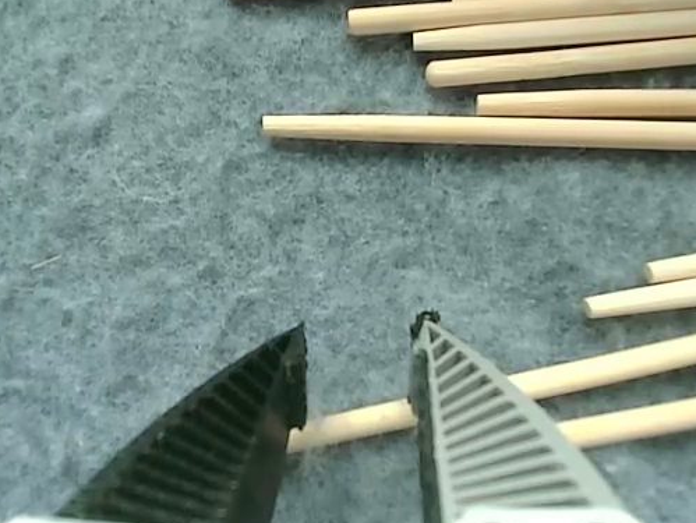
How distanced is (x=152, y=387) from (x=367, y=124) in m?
0.072

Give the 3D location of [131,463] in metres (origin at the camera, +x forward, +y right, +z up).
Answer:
(0.086, -0.029, -0.028)

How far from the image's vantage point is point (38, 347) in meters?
0.137

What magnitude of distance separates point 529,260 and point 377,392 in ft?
0.139

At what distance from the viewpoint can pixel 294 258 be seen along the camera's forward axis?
0.445 ft

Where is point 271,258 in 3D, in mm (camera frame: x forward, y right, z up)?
(136, -17, 1)

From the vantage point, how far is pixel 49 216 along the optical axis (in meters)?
0.139

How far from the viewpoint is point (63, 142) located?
14.0 centimetres

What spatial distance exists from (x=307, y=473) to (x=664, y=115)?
0.104m

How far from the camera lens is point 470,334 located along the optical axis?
5.24 inches

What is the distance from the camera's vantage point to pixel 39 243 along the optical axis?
0.138m

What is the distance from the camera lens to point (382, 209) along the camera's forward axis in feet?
0.445

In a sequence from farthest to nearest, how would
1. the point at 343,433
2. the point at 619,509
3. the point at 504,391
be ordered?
1. the point at 343,433
2. the point at 504,391
3. the point at 619,509

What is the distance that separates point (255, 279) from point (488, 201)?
0.173 feet

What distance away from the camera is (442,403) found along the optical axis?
10.4 centimetres

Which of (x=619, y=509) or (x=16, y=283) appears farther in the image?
(x=16, y=283)

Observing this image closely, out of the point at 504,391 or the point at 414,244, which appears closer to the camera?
the point at 504,391

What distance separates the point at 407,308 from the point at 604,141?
5.3cm

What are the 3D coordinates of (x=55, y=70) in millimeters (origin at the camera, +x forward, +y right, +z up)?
(141, -67, 43)

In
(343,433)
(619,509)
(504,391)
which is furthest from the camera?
(343,433)

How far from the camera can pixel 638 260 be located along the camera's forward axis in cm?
13.3

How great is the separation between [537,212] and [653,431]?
4.9cm
